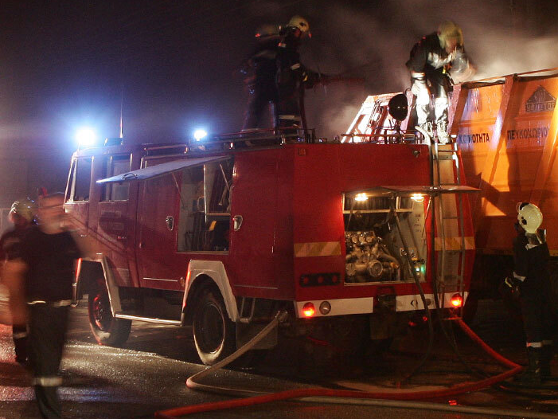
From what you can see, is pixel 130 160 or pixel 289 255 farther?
pixel 130 160

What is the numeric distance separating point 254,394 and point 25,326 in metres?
2.37

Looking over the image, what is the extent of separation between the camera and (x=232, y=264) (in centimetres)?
993

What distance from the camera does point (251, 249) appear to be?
31.8ft

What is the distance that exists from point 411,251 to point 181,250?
2795mm

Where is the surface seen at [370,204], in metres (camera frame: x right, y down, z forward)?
(1.06, -0.06, 10.34)

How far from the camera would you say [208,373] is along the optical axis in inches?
346

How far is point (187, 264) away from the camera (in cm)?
1068

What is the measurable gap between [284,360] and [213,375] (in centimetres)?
157

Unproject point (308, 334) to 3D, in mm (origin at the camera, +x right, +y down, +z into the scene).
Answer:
(323, 1376, 9704)

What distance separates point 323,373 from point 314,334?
54 centimetres

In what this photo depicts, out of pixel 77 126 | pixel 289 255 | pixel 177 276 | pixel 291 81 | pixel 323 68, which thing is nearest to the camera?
pixel 289 255

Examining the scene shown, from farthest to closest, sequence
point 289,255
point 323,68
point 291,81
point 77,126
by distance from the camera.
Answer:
1. point 77,126
2. point 323,68
3. point 291,81
4. point 289,255

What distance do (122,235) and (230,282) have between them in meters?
2.54

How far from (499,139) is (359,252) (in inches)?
152

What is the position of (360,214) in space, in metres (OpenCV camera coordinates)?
(0.94, 0.06, 10.27)

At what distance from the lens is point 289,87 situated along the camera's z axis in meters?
13.1

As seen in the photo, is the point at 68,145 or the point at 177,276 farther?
the point at 68,145

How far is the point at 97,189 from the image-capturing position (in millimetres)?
12609

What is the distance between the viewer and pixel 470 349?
38.6 feet

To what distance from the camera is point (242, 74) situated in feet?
45.1

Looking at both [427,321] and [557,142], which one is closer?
[427,321]

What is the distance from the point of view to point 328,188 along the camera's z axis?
947 centimetres
